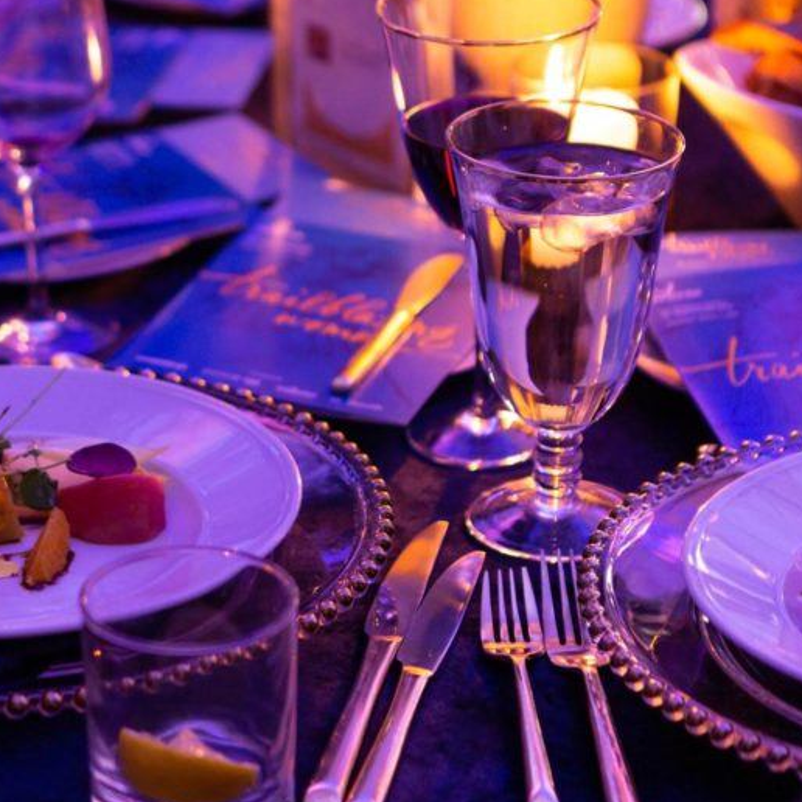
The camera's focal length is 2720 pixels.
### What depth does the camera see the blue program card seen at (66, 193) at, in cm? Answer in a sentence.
That's 145.9 cm.

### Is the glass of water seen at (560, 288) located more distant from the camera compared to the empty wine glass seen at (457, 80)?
no

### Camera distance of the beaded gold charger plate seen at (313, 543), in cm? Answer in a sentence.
I'd say 106.3 cm.

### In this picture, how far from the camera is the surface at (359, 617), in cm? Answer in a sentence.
It's about 104.2 cm away.

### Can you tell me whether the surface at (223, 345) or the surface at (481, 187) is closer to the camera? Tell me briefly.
Closer: the surface at (481, 187)

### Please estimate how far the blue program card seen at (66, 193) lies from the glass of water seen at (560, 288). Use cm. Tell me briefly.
About 46.0 cm apart.

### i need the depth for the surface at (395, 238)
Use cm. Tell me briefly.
Maybe 135.9 cm.

